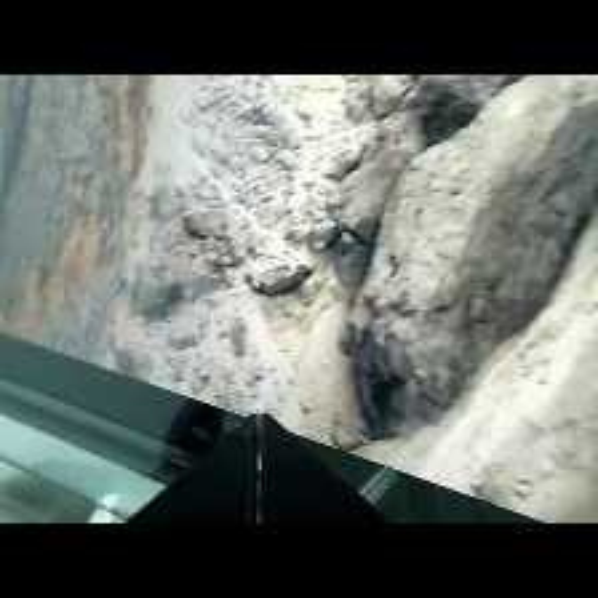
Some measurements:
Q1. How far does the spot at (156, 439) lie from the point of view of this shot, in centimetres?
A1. 48.1

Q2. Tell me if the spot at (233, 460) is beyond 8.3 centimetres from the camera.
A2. yes

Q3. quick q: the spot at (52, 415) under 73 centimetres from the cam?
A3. yes

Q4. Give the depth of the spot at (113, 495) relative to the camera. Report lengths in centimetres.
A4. 50.3

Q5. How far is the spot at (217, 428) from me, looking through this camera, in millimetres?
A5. 451

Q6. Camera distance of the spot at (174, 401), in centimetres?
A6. 46.7

